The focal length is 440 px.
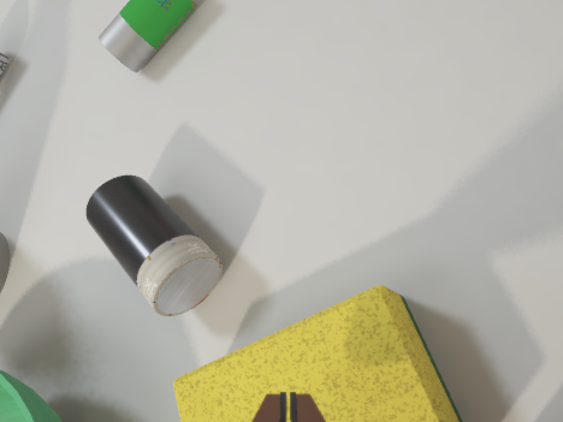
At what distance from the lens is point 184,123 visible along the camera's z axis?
0.753ft

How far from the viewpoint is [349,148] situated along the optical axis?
182 mm

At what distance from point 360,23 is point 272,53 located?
4.3cm

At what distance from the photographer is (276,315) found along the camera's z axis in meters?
0.176

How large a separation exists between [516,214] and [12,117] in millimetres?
315

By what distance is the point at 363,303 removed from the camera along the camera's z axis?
0.133 meters

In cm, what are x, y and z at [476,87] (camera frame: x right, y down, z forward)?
(7.2, -4.6, 16.6)

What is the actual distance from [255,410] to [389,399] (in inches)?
1.72

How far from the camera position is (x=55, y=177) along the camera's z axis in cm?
26.6

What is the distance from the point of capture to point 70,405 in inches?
8.34

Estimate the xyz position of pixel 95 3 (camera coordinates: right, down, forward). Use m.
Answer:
(-0.123, -0.137, 0.297)

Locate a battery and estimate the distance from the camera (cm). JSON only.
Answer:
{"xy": [153, 245], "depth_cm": 17.3}

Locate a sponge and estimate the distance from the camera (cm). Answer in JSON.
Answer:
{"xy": [353, 392], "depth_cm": 12.7}

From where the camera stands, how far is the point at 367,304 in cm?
13.3

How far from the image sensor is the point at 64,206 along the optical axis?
0.255m

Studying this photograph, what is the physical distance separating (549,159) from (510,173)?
0.012m
